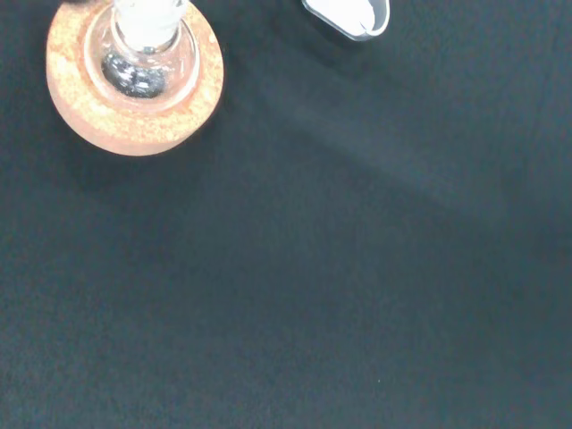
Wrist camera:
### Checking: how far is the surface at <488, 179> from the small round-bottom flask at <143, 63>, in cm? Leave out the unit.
24.1

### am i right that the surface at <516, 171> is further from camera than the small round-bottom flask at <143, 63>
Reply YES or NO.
YES

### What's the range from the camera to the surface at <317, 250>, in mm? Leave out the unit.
313

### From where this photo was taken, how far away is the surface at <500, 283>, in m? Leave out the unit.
0.368

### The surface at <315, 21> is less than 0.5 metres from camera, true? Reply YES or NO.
YES

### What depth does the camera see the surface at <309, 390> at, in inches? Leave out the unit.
12.0

